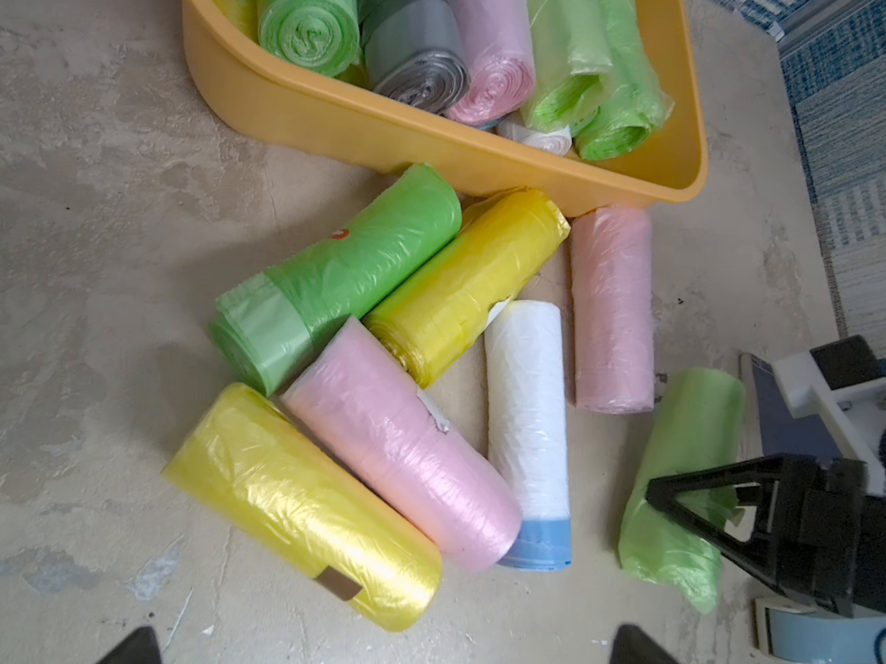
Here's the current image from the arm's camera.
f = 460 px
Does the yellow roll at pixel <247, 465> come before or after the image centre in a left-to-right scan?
before
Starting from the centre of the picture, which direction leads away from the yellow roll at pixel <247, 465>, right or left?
right
